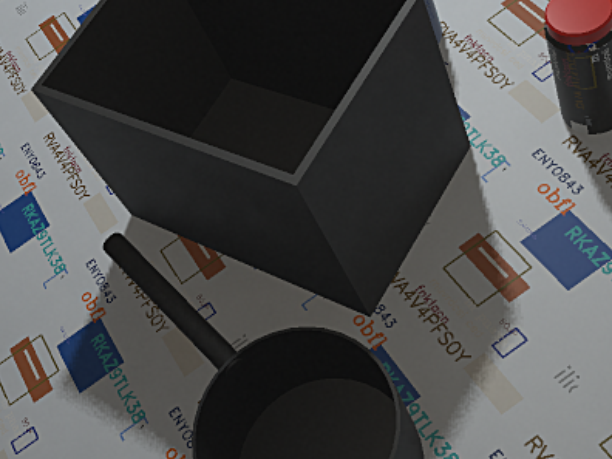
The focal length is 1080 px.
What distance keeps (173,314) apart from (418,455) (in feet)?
0.76

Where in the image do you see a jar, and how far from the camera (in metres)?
(588, 59), 0.929 metres

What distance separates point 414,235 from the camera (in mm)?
1019

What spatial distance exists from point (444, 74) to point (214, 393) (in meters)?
0.34

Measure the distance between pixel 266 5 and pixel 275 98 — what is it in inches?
6.42

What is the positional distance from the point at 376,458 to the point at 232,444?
0.12 meters

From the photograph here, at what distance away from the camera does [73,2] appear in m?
1.36

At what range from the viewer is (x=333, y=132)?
83.8 cm

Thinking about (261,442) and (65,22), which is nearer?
(261,442)

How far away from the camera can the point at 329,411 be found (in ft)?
3.13

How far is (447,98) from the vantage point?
3.228 ft

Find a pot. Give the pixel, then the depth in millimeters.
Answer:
(295,433), 954 millimeters

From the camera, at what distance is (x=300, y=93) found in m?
1.14

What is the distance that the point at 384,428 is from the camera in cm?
93.3

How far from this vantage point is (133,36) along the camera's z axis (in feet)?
3.43

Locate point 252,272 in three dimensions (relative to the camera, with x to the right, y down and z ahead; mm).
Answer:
(-52, 42, 1060)

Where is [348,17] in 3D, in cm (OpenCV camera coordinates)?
(3.8, -18.8, 96.0)
